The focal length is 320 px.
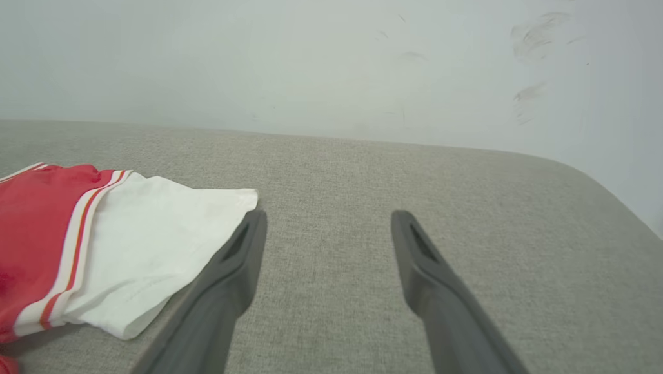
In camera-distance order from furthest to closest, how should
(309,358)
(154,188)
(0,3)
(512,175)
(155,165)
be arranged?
(0,3) → (512,175) → (155,165) → (154,188) → (309,358)

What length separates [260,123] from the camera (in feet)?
1.963

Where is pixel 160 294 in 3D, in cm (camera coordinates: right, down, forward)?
(-9.7, 6.1, 17.3)

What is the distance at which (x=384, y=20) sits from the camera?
0.500 m

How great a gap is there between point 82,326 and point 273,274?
0.108m

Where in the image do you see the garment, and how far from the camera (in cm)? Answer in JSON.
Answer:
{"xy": [12, 250], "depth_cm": 18.7}

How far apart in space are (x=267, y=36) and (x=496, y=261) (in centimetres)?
47.4

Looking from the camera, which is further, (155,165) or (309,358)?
(155,165)

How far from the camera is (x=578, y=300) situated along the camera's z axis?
0.670 feet

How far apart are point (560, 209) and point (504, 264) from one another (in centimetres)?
11.7

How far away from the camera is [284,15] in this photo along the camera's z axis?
50.0cm

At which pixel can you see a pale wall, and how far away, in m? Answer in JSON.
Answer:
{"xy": [302, 50], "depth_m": 0.526}

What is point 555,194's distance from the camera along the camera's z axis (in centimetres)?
31.7

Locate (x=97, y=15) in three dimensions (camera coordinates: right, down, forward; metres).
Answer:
(-0.386, -0.283, 0.509)

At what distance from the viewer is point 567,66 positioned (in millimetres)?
521

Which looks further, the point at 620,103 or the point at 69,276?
the point at 620,103

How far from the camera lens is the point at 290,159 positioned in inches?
13.19

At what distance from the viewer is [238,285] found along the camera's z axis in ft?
0.262

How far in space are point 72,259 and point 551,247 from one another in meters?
0.345
